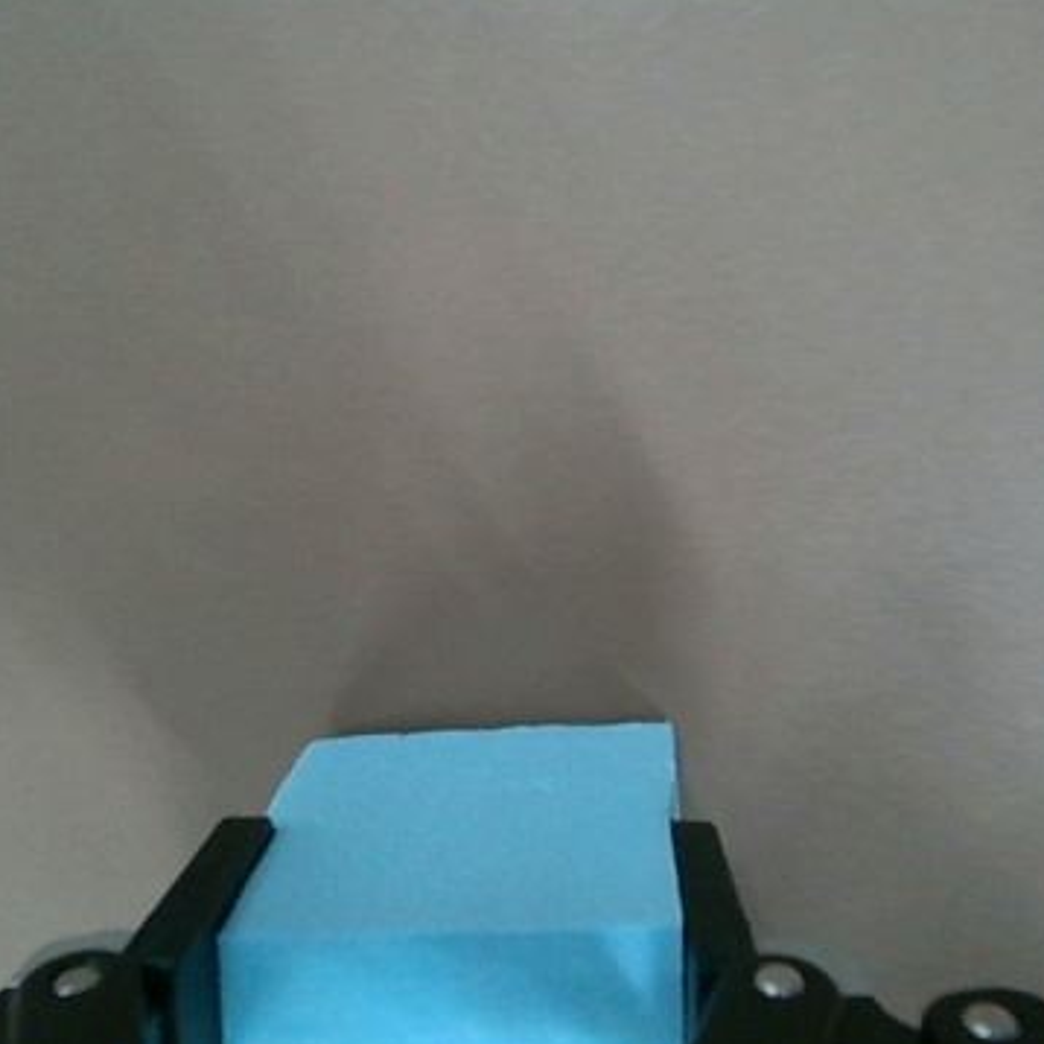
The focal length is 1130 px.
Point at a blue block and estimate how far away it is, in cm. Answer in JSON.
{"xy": [450, 943], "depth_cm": 12.9}
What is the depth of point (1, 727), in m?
0.19
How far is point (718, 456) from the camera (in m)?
0.17
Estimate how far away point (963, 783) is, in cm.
18.0
